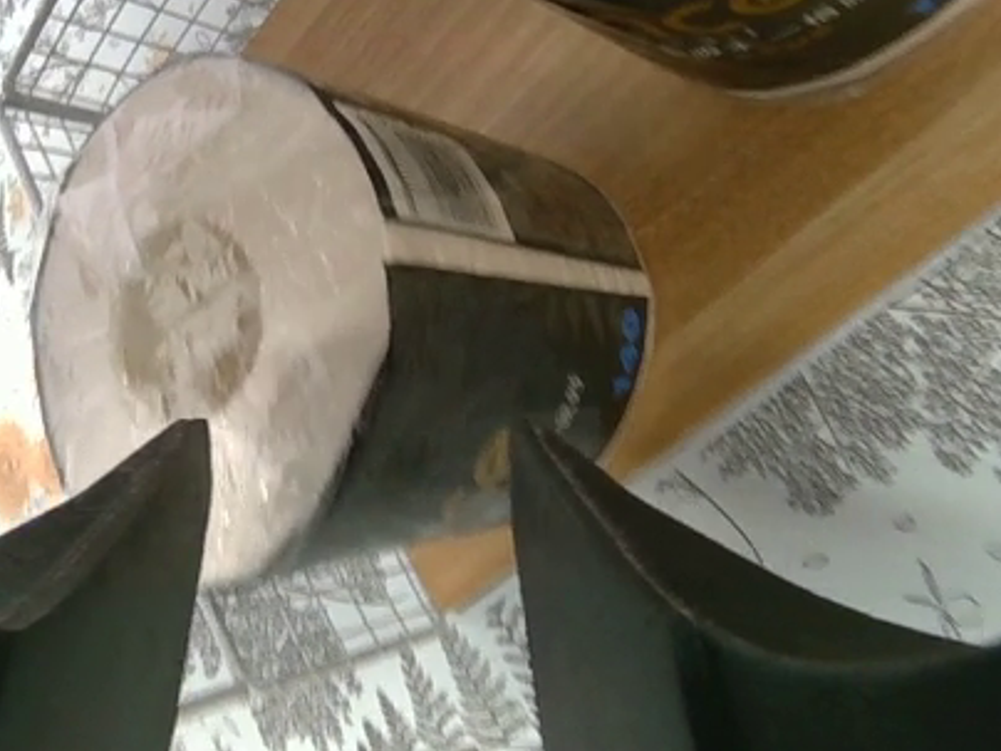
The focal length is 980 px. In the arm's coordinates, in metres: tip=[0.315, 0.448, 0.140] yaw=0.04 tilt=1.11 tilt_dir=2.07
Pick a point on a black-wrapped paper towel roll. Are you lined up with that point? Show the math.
Black-wrapped paper towel roll: pixel (330, 278)
Spot straight below the gripper: (405, 442)
Gap right in the picture ≈ -0.008 m
Gap up in the picture ≈ 0.026 m
Picture right, in the arm's axes = (cos(yaw), sin(yaw)) = (cos(0.04), sin(0.04)) = (0.999, 0.040)
Picture up, in the arm's axes = (-sin(yaw), cos(yaw)) = (-0.040, 0.999)
Move = gap right * picture right + gap up * picture up = -0.008 * (0.999, 0.040) + 0.026 * (-0.040, 0.999) = (-0.009, 0.026) m
New position = tip + move = (0.315, 0.448) + (-0.009, 0.026) = (0.306, 0.474) m
Length of the move = sqrt((-0.009)^2 + 0.026^2) = 0.028 m
Lined up (within 0.02 m)? 0.028 >= 0.02, so no
